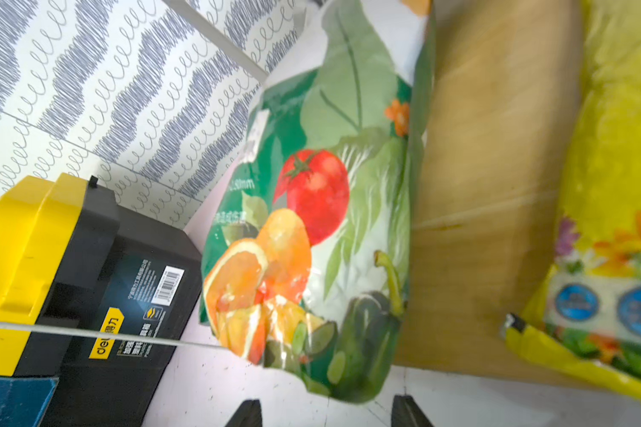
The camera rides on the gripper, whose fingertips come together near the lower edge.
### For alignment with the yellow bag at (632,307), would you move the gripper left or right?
To line up with the yellow bag, the gripper must shift right.

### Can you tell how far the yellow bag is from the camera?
The camera's distance to the yellow bag comes out to 5.8 centimeters.

